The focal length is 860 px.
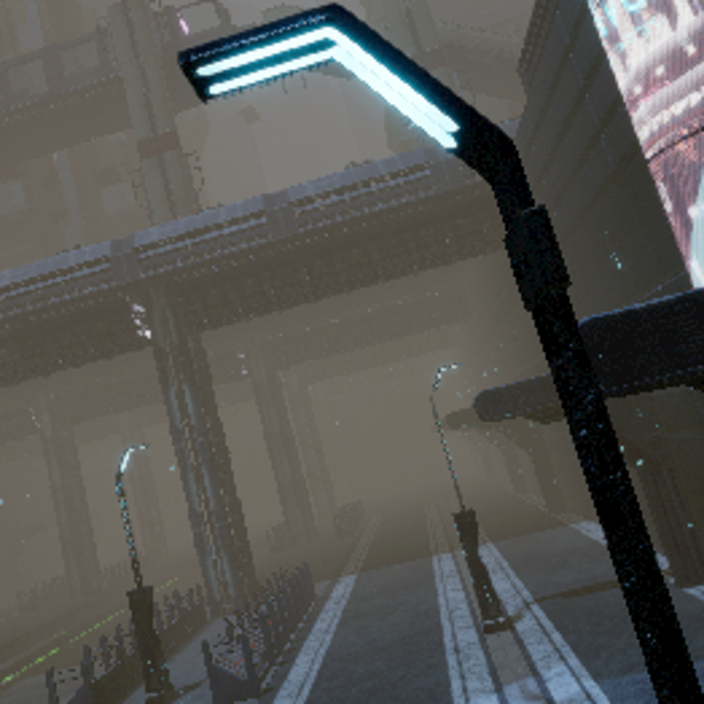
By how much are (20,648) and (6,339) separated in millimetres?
15321

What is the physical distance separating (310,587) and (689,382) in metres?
22.7

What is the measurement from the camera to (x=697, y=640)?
15691 millimetres

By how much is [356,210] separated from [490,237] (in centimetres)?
478

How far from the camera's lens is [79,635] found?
41009 millimetres

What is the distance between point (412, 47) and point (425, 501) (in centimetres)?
3174

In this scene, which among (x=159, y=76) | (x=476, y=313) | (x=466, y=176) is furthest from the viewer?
(x=476, y=313)

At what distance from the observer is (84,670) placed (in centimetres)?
1953

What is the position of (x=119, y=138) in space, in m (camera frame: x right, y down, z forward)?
(-17.39, -16.00, 61.01)

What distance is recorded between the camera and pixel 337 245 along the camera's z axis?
30.7m

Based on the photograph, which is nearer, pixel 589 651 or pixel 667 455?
pixel 589 651

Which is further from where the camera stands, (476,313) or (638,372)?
(476,313)

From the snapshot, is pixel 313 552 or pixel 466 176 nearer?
pixel 466 176

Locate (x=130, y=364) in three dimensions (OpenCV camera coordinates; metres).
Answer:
(-12.71, 0.54, 47.73)

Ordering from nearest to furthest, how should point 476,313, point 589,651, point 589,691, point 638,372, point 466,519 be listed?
1. point 638,372
2. point 589,691
3. point 589,651
4. point 466,519
5. point 476,313

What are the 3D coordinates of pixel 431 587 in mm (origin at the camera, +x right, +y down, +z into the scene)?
(2152, 6807, 26771)

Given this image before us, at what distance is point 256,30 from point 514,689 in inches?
565

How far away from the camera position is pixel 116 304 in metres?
30.9

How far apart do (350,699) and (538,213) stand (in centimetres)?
1573

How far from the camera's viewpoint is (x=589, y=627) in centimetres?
1810

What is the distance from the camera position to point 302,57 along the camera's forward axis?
9.33ft

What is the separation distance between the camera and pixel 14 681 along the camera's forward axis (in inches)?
1320

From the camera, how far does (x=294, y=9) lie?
148 feet
